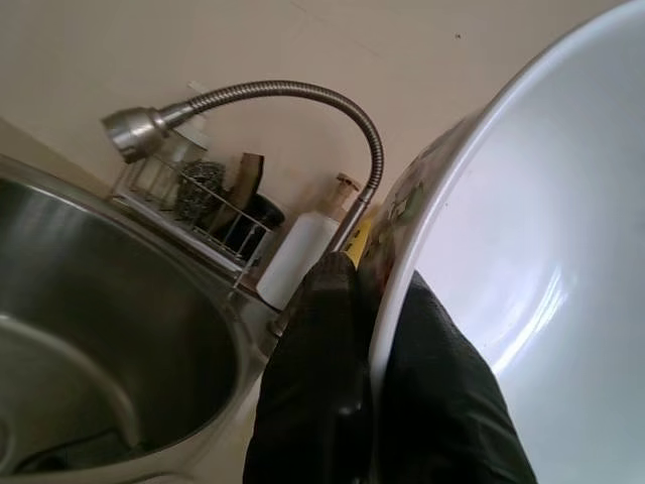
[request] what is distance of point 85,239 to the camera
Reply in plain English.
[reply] It's roughly 46.8 centimetres from the lens.
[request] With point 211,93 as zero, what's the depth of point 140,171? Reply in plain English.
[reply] About 17.4 centimetres.
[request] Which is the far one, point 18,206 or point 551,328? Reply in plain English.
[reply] Point 18,206, by depth.
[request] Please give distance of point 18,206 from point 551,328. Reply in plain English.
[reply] Around 50.3 centimetres.
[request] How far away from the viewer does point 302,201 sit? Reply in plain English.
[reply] Around 57.9 centimetres.
